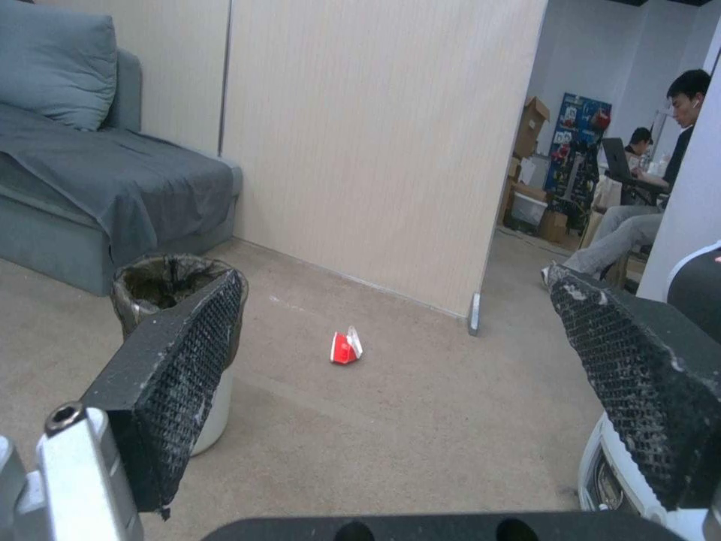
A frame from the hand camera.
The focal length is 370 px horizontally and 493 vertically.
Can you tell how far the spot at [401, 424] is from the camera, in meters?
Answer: around 0.997 m
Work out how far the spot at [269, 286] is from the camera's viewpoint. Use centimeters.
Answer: around 149.7 cm
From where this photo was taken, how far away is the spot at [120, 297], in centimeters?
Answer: around 65.7 cm
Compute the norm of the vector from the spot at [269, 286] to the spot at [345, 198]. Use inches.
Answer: around 18.4 in
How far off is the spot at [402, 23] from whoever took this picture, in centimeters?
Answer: around 145.4 cm
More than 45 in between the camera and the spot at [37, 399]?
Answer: no
